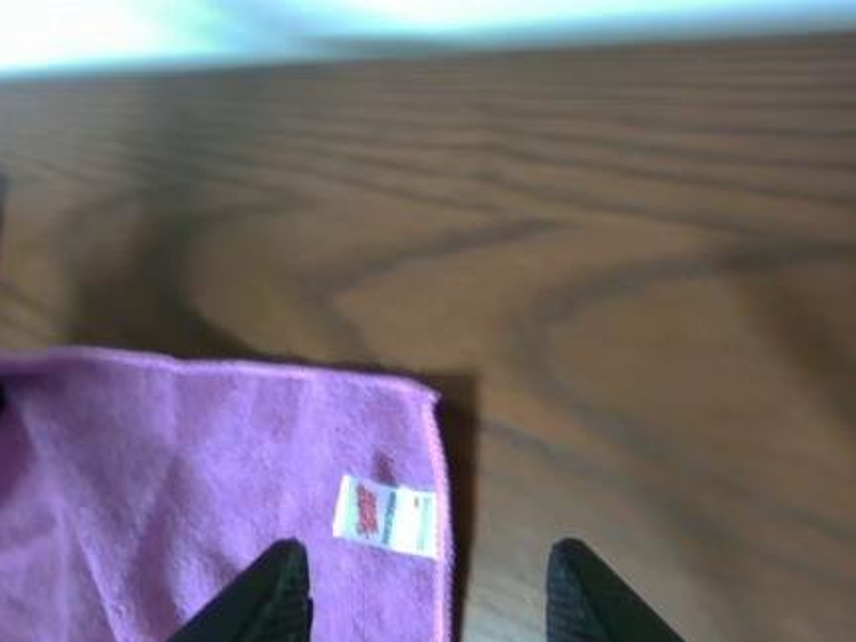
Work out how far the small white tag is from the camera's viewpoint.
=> 8.8 in.
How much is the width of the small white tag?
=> 0.8 in.
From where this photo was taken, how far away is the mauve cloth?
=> 11.0 in.
